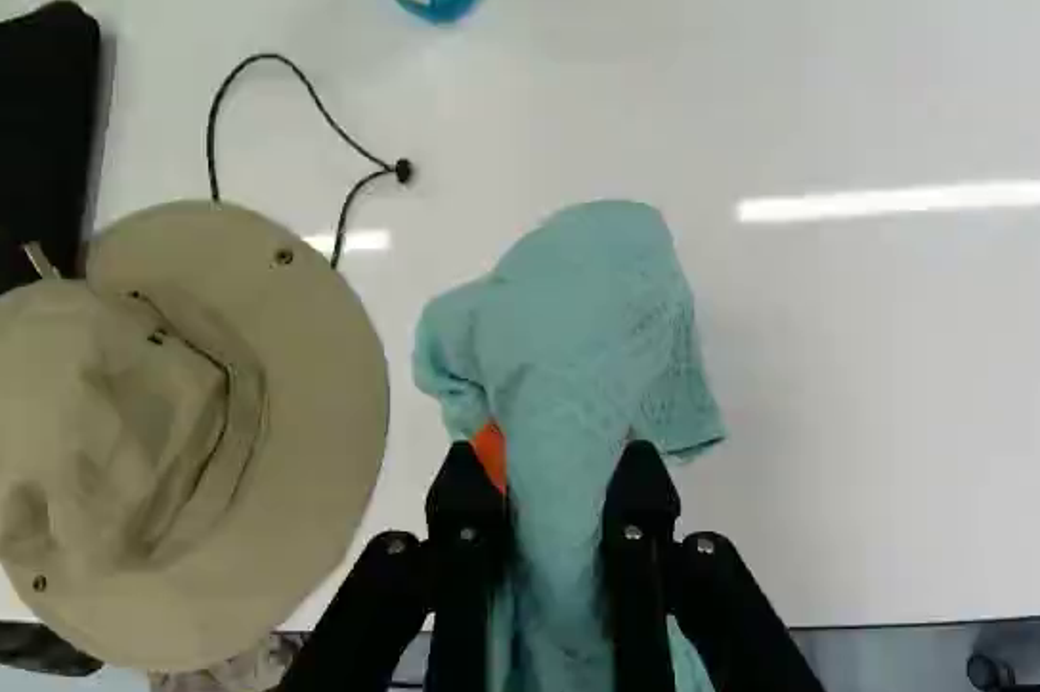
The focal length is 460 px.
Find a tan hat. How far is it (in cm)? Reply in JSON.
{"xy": [169, 429], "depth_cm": 25.7}
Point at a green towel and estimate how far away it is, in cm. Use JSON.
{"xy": [589, 324], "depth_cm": 12.9}
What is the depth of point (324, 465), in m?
0.30
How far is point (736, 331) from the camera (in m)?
0.30
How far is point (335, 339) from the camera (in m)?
0.33
